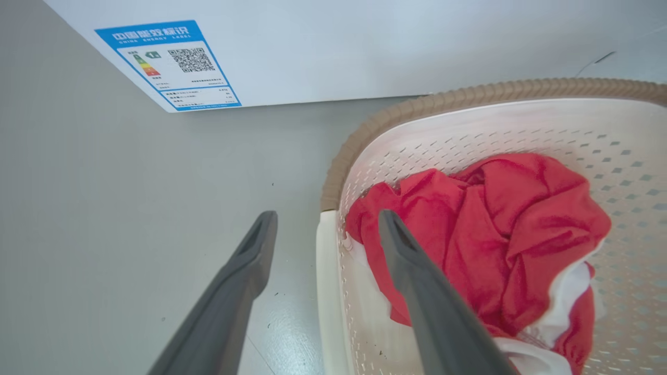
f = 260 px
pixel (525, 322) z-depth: 17.6 cm
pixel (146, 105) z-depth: 28.7 cm
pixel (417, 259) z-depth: 7.5 cm
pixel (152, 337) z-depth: 23.7 cm
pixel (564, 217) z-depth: 17.9 cm
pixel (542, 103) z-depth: 16.6 cm
